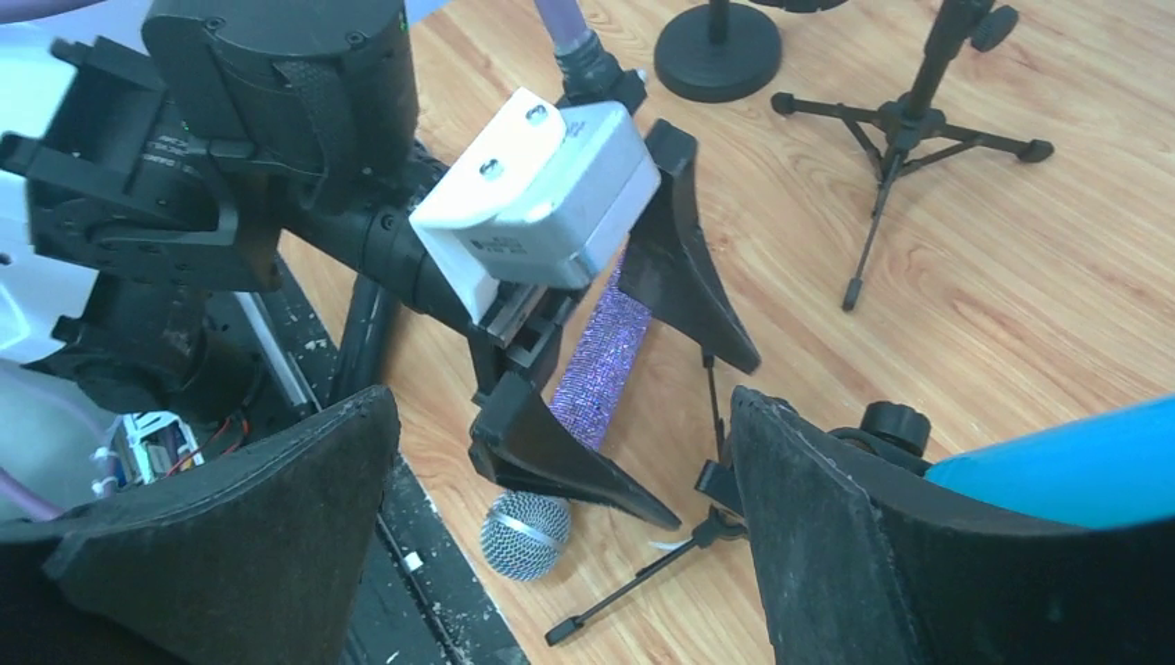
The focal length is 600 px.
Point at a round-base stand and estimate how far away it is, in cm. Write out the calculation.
Pixel: (711, 72)
Opposite edges: (654, 52), (782, 52)
Size in pixels = 782 - 654 = 128 px
Actual size ≈ 10.8 cm
Depth = focal length · actual size / size in pixels = 600 · 10.8 / 128 = 50.6 cm
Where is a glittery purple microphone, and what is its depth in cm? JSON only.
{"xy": [528, 520], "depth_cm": 33.5}
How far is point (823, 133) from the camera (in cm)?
47.4
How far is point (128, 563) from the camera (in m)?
0.063
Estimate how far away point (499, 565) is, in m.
0.334
